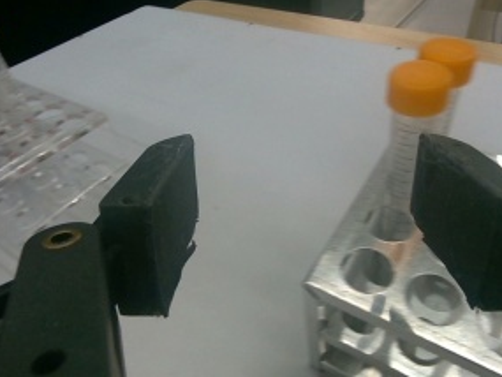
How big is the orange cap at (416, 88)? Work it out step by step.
Real size ≈ 1.9 cm
Edges: (388, 88), (450, 88)
Size in the image = 450 - 388 = 62 px
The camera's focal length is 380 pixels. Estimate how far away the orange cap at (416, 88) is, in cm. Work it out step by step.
Depth = focal length · real size / size in the image = 380 · 1.9 / 62 = 11.6 cm
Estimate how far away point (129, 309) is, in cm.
7.5
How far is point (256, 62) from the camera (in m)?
0.423
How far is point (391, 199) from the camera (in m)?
0.160
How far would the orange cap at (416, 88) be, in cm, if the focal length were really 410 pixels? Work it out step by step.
Depth = focal length · real size / size in the image = 410 · 1.9 / 62 = 12.6 cm
